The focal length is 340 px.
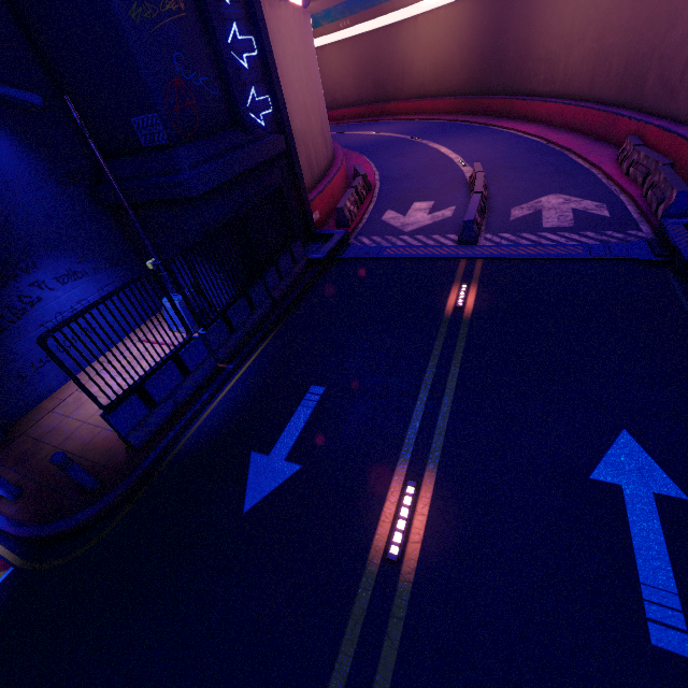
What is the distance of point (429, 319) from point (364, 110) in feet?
139

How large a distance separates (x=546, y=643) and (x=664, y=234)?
10.4m

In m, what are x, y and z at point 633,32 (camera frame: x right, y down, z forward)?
(12.84, -13.80, 15.25)

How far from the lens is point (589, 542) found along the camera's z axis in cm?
454

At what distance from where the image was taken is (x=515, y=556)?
457 centimetres

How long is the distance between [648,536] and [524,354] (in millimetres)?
3669

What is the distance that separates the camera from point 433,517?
16.9ft

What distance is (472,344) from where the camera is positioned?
7.86 meters

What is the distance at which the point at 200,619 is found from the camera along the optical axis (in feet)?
15.4

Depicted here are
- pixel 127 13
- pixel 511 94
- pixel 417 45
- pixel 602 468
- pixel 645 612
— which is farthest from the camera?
pixel 417 45

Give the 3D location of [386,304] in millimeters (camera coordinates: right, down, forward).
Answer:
(1206, -1115, 9773)

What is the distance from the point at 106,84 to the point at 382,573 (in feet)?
37.5

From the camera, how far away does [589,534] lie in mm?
4605

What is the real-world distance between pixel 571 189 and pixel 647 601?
1434cm

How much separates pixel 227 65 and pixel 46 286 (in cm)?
746

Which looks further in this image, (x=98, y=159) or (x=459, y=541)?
(x=98, y=159)

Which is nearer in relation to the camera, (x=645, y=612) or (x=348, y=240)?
(x=645, y=612)

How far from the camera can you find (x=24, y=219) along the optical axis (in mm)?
8211

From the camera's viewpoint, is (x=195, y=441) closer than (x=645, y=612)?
No

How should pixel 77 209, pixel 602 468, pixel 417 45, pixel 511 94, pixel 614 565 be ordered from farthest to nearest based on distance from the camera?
pixel 417 45 → pixel 511 94 → pixel 77 209 → pixel 602 468 → pixel 614 565

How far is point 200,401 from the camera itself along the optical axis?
7.80 metres

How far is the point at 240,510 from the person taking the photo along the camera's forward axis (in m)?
5.81

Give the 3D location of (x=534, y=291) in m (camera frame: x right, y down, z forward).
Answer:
(4.96, -1.35, 8.94)
